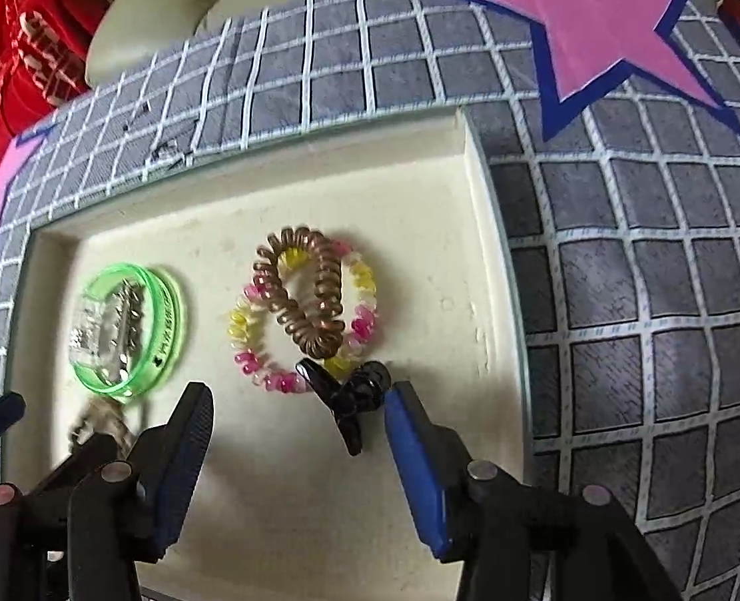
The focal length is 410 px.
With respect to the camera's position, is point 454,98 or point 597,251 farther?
point 454,98

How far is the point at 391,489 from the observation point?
6.06 inches

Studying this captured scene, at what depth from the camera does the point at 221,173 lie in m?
0.189

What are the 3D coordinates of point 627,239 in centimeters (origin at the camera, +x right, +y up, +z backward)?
(11.9, 2.6, -16.0)

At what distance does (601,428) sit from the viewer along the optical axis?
14.3 cm

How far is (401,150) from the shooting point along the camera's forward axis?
0.183 meters

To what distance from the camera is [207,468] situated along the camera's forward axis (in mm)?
171

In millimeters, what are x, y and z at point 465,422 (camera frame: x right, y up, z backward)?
(39, -48, -156)

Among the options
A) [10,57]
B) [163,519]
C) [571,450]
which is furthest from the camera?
[10,57]

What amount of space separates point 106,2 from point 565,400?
0.935 m

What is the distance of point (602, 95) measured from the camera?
0.591 feet

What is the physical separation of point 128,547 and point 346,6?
1.045ft

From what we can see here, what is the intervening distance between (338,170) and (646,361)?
0.169 m

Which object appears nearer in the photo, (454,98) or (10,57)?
(454,98)

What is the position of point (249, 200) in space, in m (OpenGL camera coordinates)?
(-0.063, 0.053, -0.207)

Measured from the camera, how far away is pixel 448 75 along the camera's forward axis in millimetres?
204

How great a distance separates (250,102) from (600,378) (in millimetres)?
247

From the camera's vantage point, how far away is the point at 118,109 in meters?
0.278

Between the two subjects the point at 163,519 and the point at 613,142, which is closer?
the point at 163,519

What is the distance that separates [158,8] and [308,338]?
609mm

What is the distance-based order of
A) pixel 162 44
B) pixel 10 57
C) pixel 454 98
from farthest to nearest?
pixel 10 57 → pixel 162 44 → pixel 454 98

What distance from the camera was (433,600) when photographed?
0.448ft

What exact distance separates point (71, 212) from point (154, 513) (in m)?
0.227
